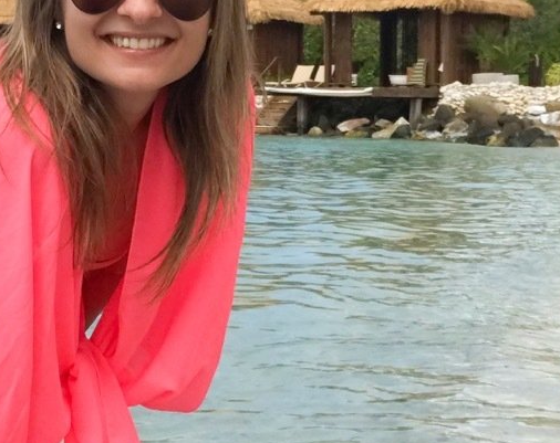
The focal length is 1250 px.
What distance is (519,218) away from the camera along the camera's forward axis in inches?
492

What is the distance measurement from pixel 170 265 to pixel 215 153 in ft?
0.72

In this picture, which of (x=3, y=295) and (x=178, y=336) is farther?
(x=178, y=336)

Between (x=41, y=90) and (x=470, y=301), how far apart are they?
18.4 ft

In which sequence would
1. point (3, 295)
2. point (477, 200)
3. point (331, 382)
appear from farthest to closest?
point (477, 200), point (331, 382), point (3, 295)

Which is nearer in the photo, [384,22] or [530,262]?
[530,262]

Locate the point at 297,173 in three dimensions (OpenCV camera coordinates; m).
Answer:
(0.26, -0.70, 18.72)

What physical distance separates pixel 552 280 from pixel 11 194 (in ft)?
21.8

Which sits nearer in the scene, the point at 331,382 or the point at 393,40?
the point at 331,382

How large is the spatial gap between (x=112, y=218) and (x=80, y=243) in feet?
0.60

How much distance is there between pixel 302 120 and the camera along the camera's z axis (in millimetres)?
32052

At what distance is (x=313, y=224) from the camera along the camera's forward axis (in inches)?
464

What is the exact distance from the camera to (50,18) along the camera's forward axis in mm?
2143

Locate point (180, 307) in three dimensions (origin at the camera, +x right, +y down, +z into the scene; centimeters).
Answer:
(-19, 16, 239)

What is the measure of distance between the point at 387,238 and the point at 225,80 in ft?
28.3

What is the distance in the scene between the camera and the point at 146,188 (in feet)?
7.54

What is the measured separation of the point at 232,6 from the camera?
222 centimetres

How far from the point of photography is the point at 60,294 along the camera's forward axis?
6.93 feet

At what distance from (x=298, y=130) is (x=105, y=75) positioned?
30.2m

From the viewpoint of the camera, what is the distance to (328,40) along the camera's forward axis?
107 ft

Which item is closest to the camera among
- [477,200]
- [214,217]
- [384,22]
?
[214,217]

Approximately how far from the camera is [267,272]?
28.1ft

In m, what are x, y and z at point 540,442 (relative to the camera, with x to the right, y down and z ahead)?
(0.91, 0.77, 4.32)
